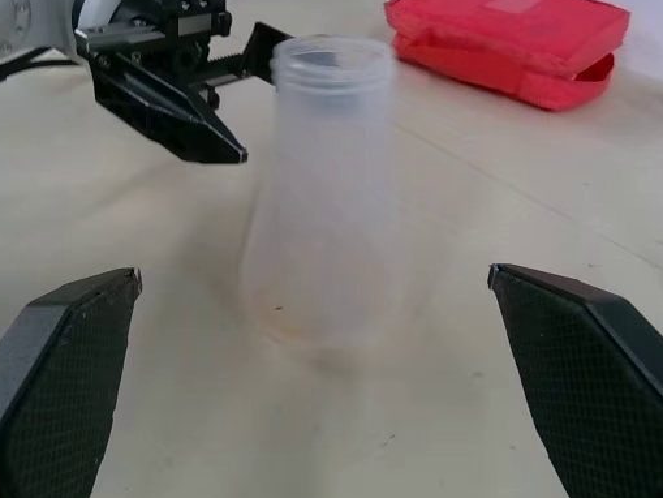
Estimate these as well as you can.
- How far does the point at x=102, y=56 lie from the point of view of this shot?
- 21.0 centimetres.
- How far does the point at x=126, y=94 lie from the point of view of this shot?
- 20.9 centimetres.
- How far does the point at x=529, y=376 lie from the point of view of this shot?
- 9.1 centimetres.
